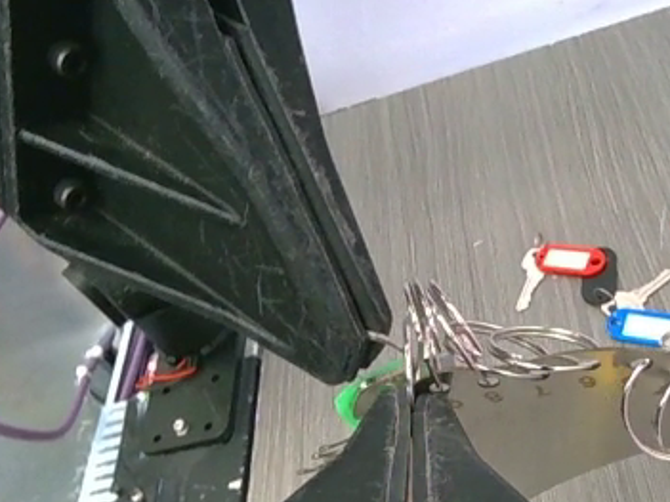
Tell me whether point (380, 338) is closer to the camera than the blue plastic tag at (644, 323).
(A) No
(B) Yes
(B)

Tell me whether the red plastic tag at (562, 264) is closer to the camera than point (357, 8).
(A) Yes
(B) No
(A)

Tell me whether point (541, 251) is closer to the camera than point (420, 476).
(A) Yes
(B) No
(B)

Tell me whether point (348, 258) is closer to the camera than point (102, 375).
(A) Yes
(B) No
(A)

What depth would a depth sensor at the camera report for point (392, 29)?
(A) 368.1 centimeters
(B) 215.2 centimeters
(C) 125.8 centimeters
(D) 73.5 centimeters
(D)

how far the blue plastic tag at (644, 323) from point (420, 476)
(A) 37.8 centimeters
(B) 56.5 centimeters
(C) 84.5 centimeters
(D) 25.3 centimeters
(A)

